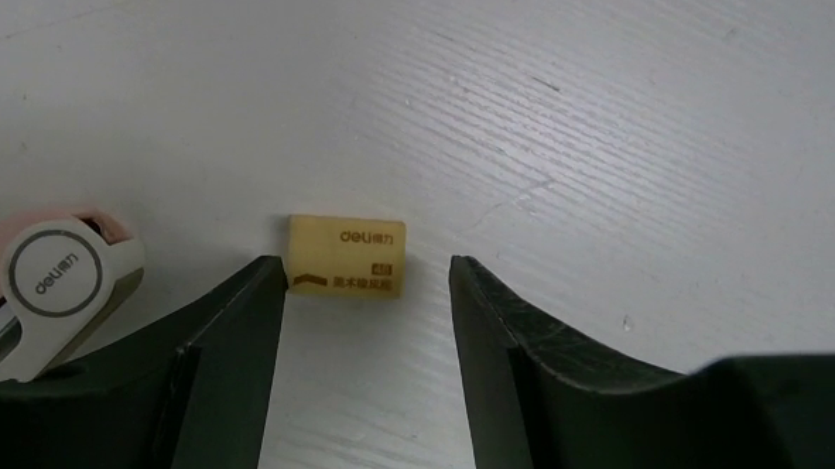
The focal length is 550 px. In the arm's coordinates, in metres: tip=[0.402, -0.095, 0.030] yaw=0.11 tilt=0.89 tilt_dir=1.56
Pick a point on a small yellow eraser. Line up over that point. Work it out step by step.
Small yellow eraser: pixel (341, 257)
Spot straight below the gripper: (363, 264)
Error right in the image ≈ -0.006 m
Error up in the image ≈ 0.002 m
Image right, in the arm's axes = (cos(yaw), sin(yaw)) = (cos(0.11), sin(0.11)) = (0.994, 0.110)
Image up, in the arm's axes = (-sin(yaw), cos(yaw)) = (-0.110, 0.994)
Move = error right × image right + error up × image up = -0.006 × (0.994, 0.110) + 0.002 × (-0.110, 0.994) = (-0.006, 0.001) m
Target = tip + move = (0.402, -0.095) + (-0.006, 0.001) = (0.396, -0.094) m
Length of the move = √((-0.006)² + 0.001²) = 0.006 m
Lined up before moving (within 0.02 m)? 0.006 < 0.02, so yes
